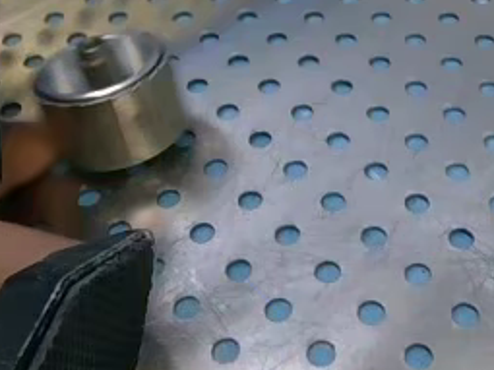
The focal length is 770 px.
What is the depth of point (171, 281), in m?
0.18
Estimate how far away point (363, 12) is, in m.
0.25
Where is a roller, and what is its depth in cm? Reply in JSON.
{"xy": [109, 95], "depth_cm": 18.6}
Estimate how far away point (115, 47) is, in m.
0.20
